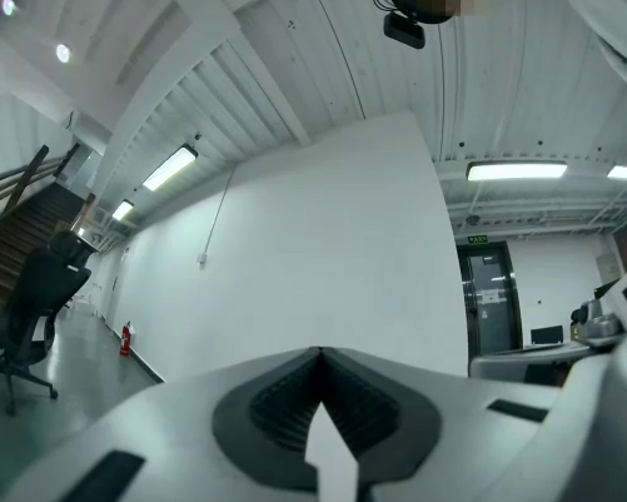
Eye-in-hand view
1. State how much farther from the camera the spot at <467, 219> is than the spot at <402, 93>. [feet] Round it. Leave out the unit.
3
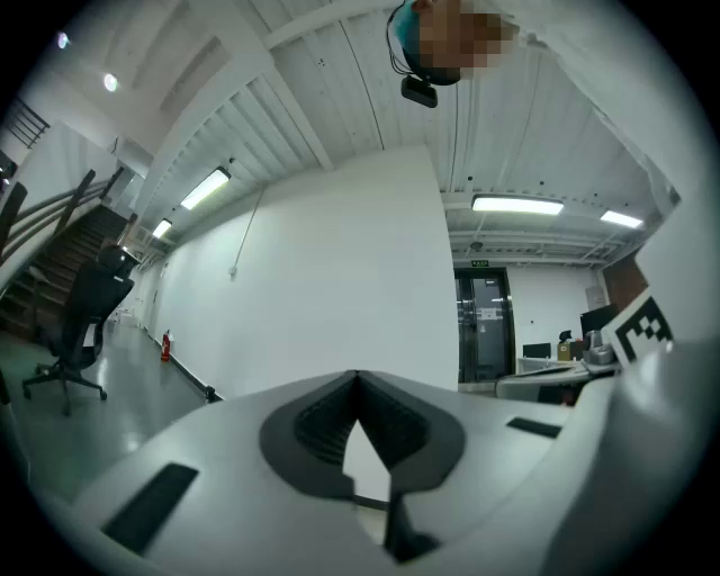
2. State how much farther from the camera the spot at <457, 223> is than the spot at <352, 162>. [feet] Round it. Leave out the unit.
3
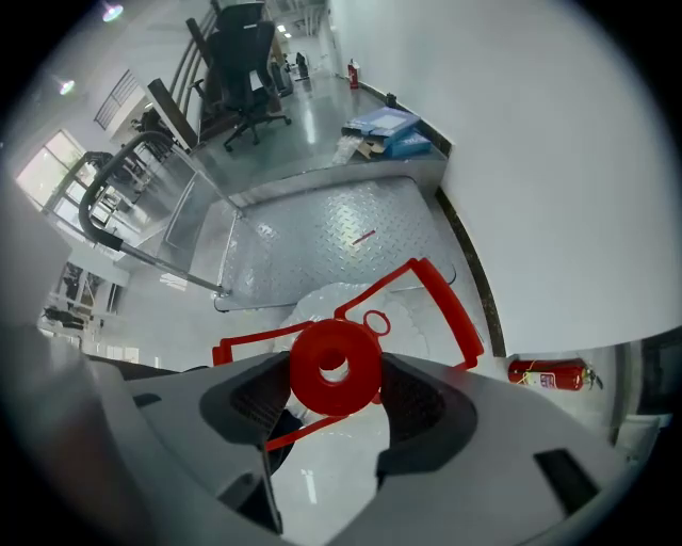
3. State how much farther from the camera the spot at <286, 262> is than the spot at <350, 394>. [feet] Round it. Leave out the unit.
2
